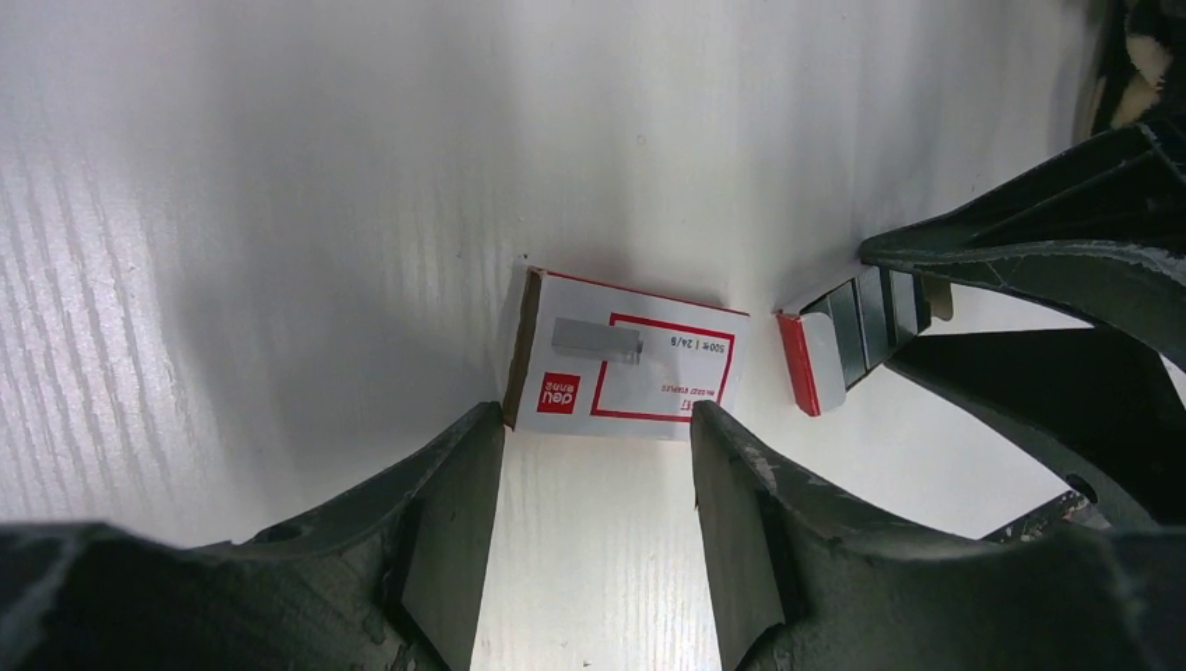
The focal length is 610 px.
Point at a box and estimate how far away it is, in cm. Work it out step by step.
Position in the image: (628, 352)
Endpoints: (614, 435), (639, 292)
Apparent size = √((639 − 614)² + (435 − 292)²) = 145 px
Real size ≈ 3.9 cm
Distance from the camera = focal length × real size ÷ apparent size = 610 × 3.9 ÷ 145 = 16.4 cm
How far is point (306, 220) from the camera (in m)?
0.122
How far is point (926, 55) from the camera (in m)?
0.214
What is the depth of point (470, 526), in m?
0.110
